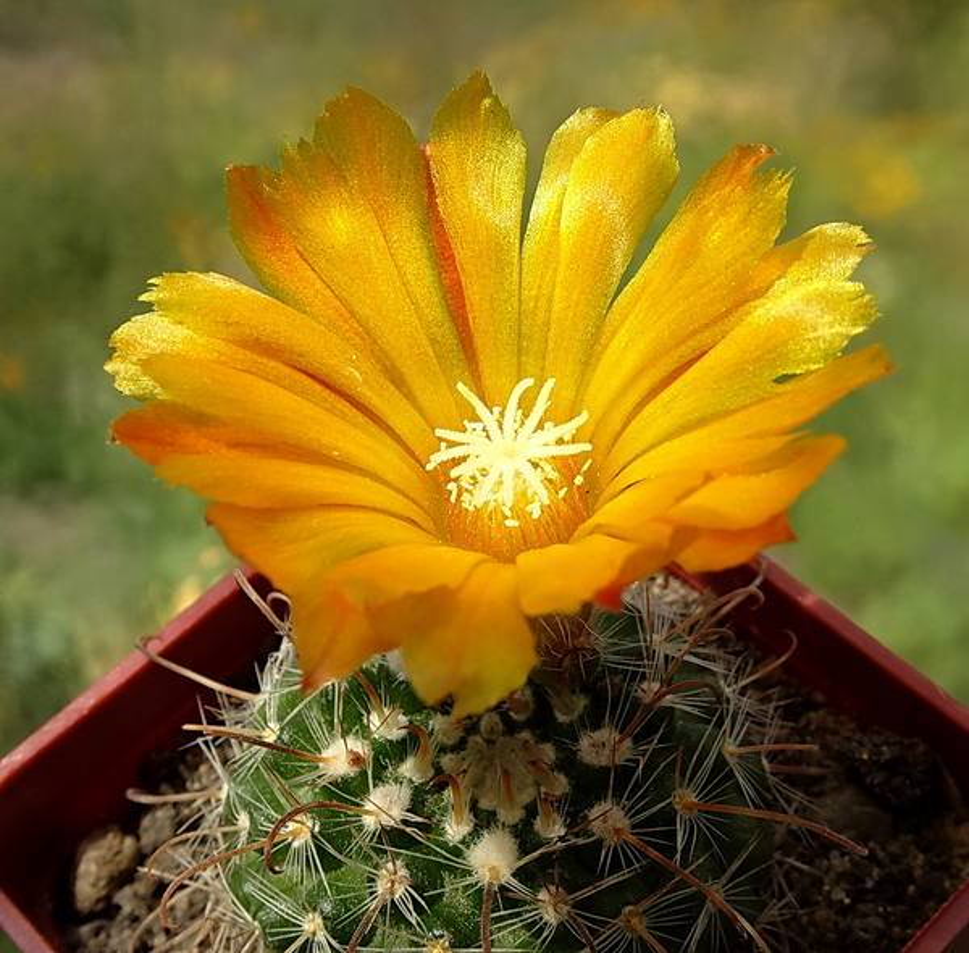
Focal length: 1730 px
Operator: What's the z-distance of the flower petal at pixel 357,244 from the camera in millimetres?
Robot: Somewhere near 105 millimeters.
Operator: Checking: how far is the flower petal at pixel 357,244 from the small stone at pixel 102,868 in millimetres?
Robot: I get 56 millimeters.
